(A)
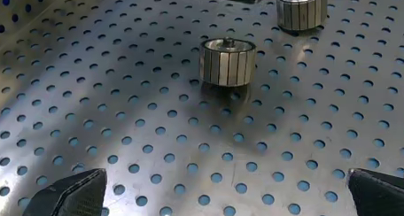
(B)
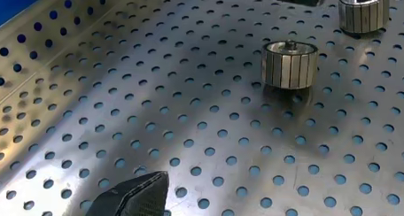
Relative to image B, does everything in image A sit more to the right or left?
left
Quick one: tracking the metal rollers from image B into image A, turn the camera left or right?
left
